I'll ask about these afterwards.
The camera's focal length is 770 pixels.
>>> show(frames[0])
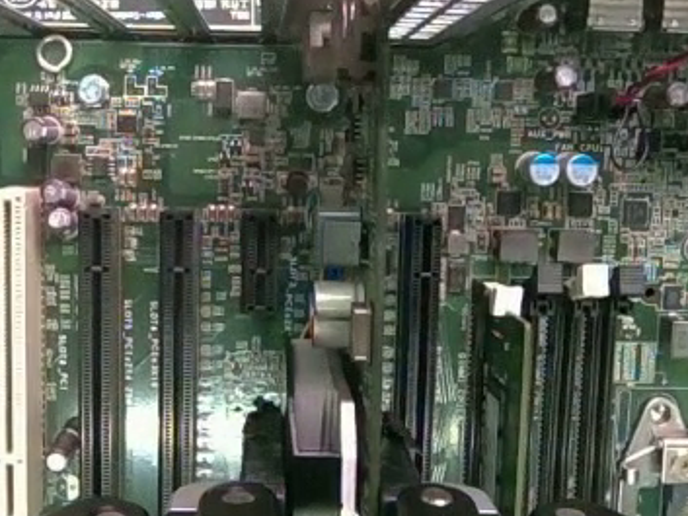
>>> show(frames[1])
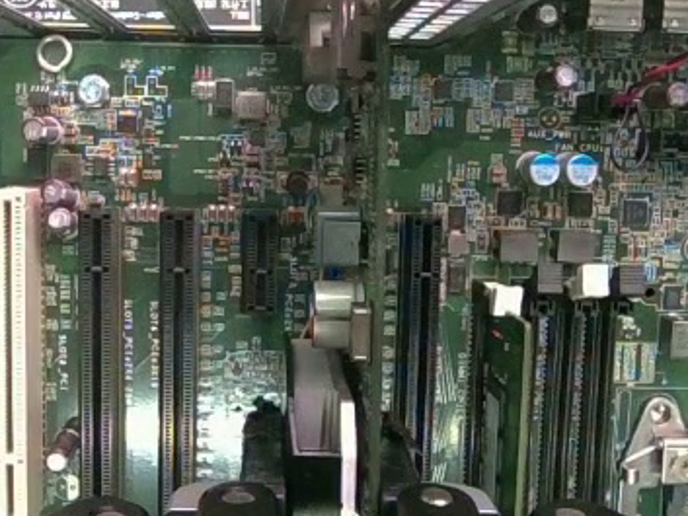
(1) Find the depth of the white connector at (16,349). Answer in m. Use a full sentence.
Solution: The estimated depth of the white connector at (16,349) from the camera is 0.187m.
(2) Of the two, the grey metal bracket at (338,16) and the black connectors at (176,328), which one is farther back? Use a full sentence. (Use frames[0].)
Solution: As for the grey metal bracket at (338,16) and the black connectors at (176,328), the farther away is the black connectors.
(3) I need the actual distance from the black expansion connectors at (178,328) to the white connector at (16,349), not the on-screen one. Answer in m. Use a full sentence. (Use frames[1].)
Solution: In the real scene, the black expansion connectors at (178,328) and the white connector at (16,349) are separated by 0.040m, point to point.
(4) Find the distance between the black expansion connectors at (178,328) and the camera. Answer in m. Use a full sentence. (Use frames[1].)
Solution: The z-distance from the camera to the black expansion connectors at (178,328) is 0.199m.
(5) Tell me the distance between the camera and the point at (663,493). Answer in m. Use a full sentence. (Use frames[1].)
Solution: By my estimate, the point at (663,493) is 0.218m from the camera.
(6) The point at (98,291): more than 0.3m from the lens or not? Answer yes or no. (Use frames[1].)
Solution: no
